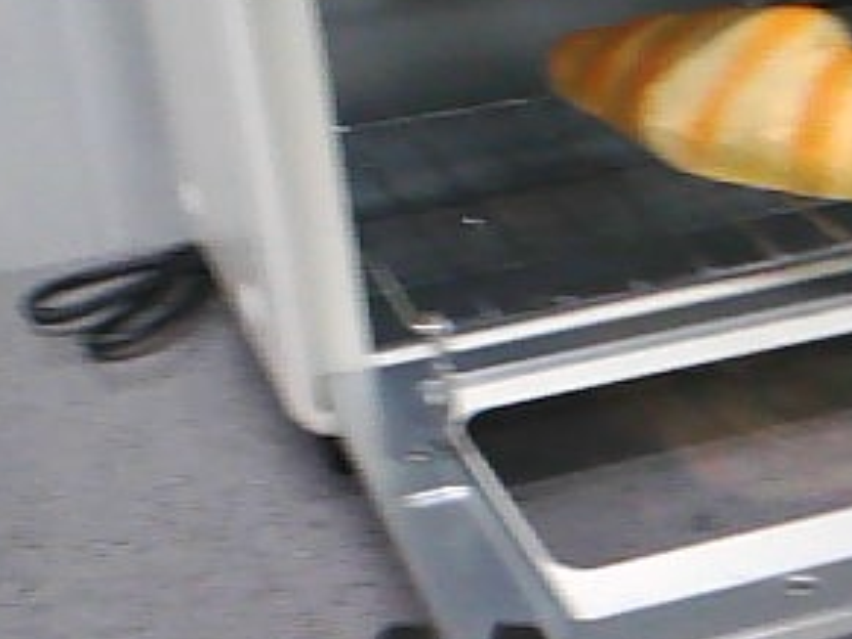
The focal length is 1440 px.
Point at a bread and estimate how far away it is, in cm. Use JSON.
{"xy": [765, 106], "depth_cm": 44.9}
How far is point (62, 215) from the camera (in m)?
0.680
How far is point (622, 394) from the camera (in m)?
0.447
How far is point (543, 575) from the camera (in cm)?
35.3
